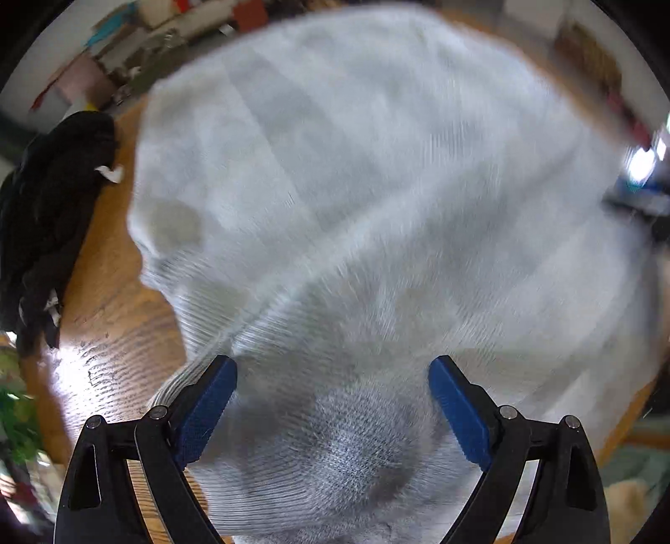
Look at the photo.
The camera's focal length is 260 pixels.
What's the camera's distance to the surface at (120, 318)?
The surface at (120, 318) sits about 15.1 centimetres away.
how far away is the surface at (479, 458) from the camera in this shot
The depth is 6.0 centimetres.
How much distance separates the camera from the surface at (112, 305)?
I'd estimate 15.4 centimetres.
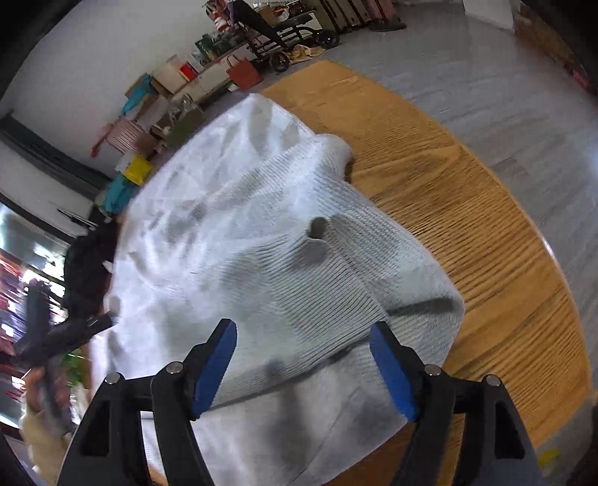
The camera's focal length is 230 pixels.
What's the camera's distance to the surface at (379, 271)?
The surface at (379, 271) sits about 16.1 centimetres away.
how far away is the surface at (450, 173) from the camera in this shot
The depth is 17.9 centimetres.
How much distance separates the camera from the surface at (427, 257)?
I'd estimate 14.3 centimetres.
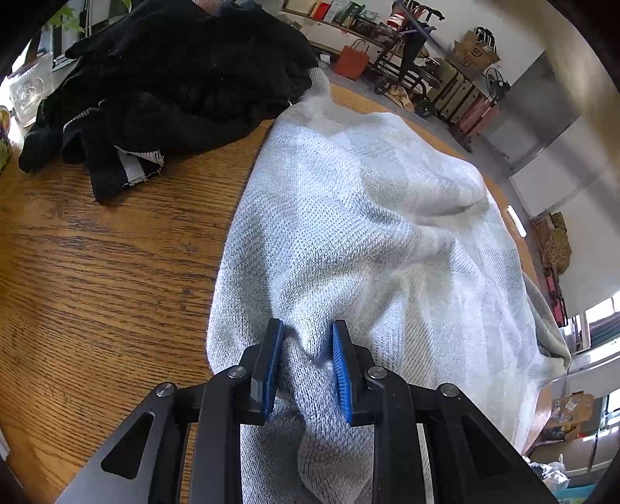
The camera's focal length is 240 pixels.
What's the camera's distance to the surface at (200, 248)?
The surface at (200, 248) sits about 15.3 centimetres away.
how far away is the surface at (442, 147) from the camera in this shot
The depth is 44.6 centimetres.
How much distance separates the camera from the surface at (300, 242)?
I'd estimate 14.1 centimetres.
